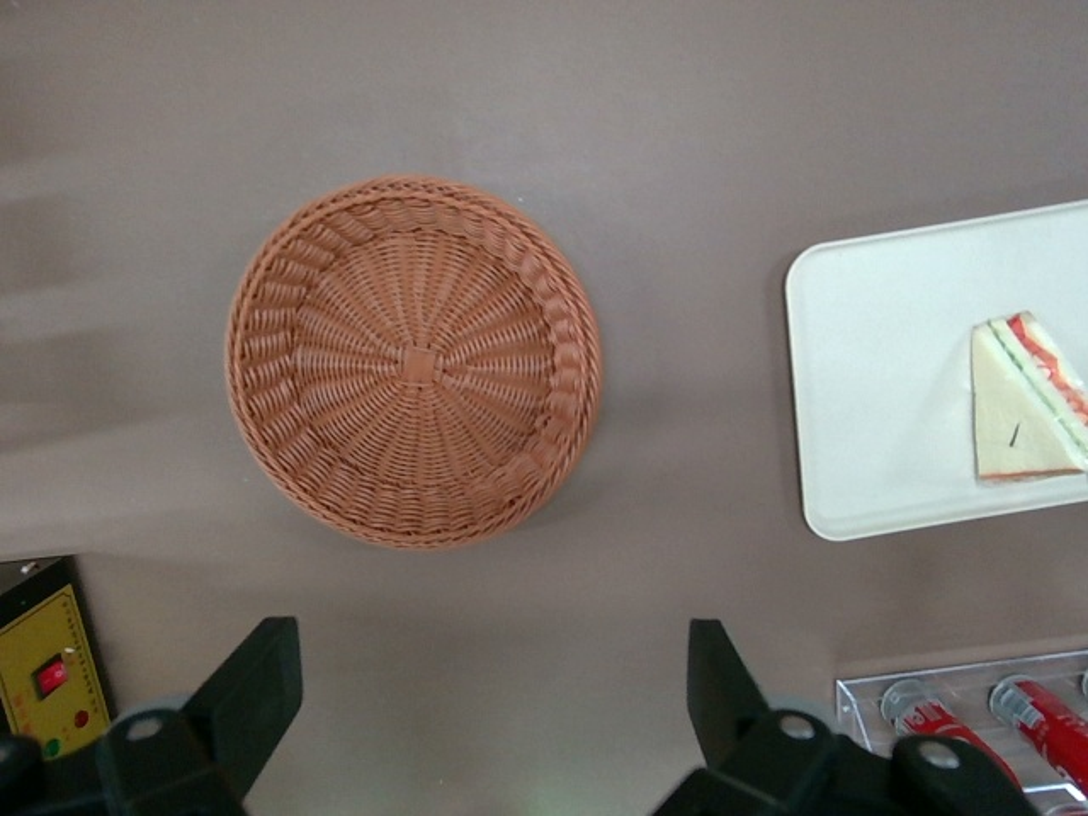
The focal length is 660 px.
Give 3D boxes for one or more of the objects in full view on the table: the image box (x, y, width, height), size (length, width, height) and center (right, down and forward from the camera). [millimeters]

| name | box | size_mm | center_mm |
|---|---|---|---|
| round wicker basket | [226, 177, 374, 372] | [284, 280, 60] | [-101, -31, 541] |

